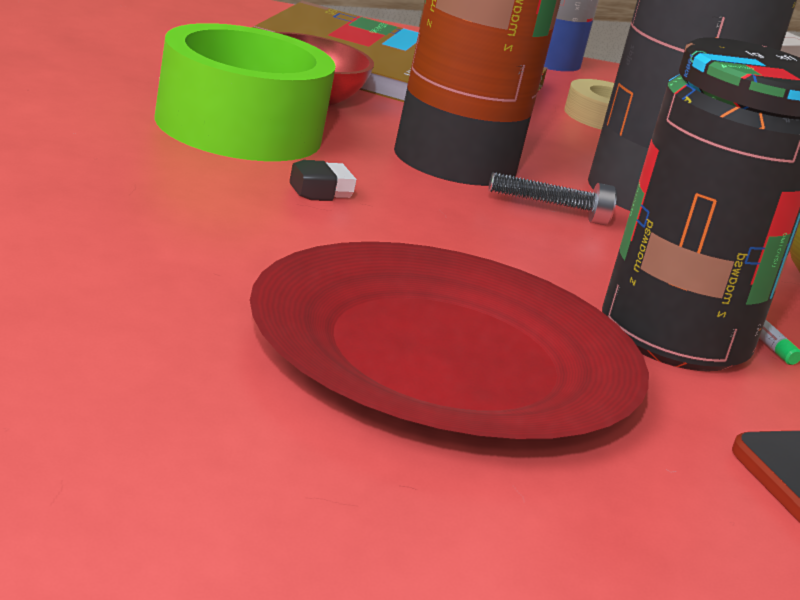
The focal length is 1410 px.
Q1. What gripper opening do I need for the roll of tape at (243, 97)?
A1. 9.5 centimeters

Q2. If you measured the plug with a tape, what would you get along its longest side?
A2. 3.5 centimeters

Q3. I need to know which of the jar and the roll of tape at (243, 97) is farther from the camera.
A3. the roll of tape

